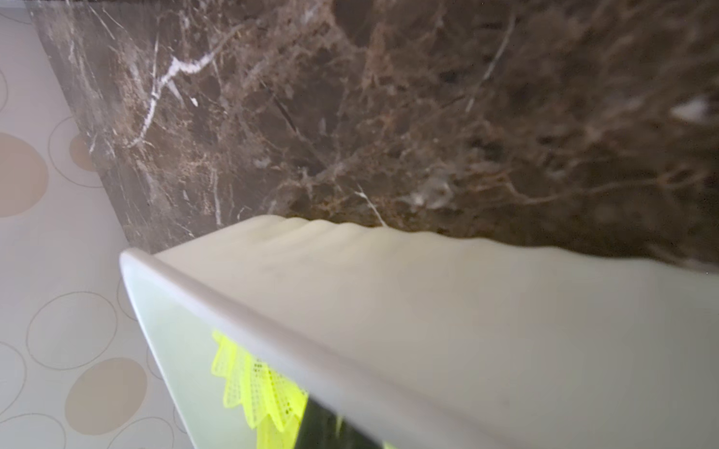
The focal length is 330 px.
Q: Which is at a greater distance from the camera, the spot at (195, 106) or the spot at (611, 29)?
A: spot at (195, 106)
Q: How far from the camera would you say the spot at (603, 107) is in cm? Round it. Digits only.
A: 7
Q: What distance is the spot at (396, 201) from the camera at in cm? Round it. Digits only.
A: 11
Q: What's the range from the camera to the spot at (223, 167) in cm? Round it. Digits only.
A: 18
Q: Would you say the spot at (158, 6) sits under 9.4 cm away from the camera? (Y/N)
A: N
